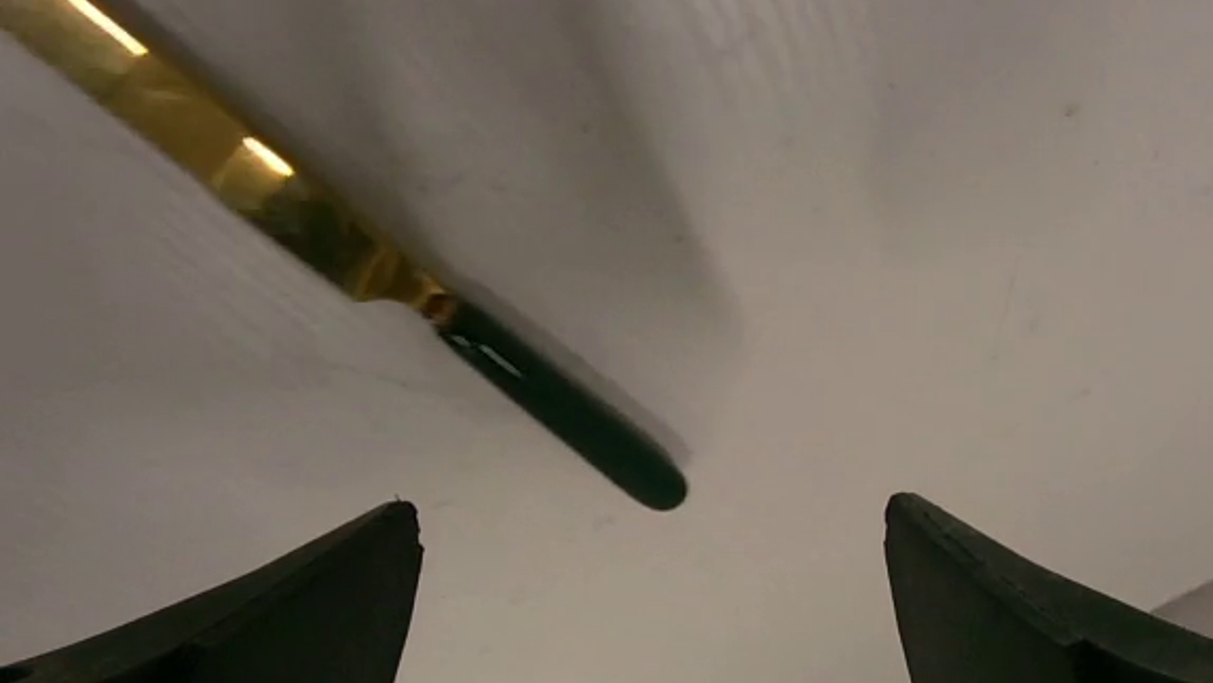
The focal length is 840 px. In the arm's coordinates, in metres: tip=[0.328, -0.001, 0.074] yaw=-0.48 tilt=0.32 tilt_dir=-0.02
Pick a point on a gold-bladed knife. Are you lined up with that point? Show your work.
Gold-bladed knife: at (53, 17)
Going straight down, the gripper lands at: (593, 353)
Gap right in the picture ≈ -0.070 m
Gap up in the picture ≈ 0.078 m
Picture right, in the arm's axes = (cos(yaw), sin(yaw)) = (cos(-0.48), sin(-0.48)) = (0.887, -0.462)
Picture up, in the arm's axes = (-sin(yaw), cos(yaw)) = (0.462, 0.887)
Move = gap right · picture right + gap up · picture up = -0.070 · (0.887, -0.462) + 0.078 · (0.462, 0.887) = (-0.026, 0.102) m
New position = tip + move = (0.328, -0.001) + (-0.026, 0.102) = (0.302, 0.101) m
Length of the move = √((-0.026)² + 0.102²) = 0.105 m
Lined up (within 0.02 m)? 0.105 ≥ 0.02, so no
